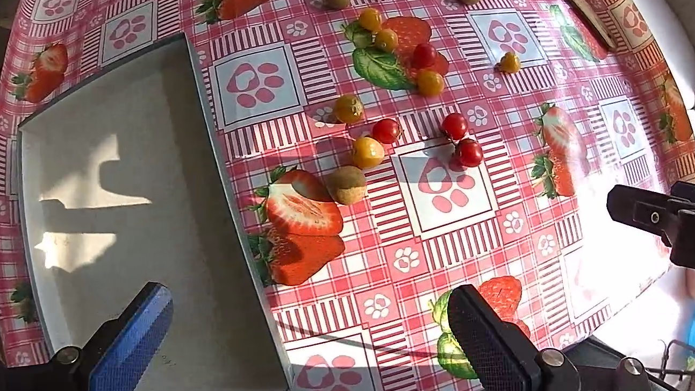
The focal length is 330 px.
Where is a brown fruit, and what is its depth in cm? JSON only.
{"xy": [348, 187], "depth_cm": 23.7}
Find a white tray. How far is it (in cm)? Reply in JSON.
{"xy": [127, 199], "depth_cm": 25.6}
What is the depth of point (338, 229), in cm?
24.6
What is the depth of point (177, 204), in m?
0.253
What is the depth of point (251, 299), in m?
0.237
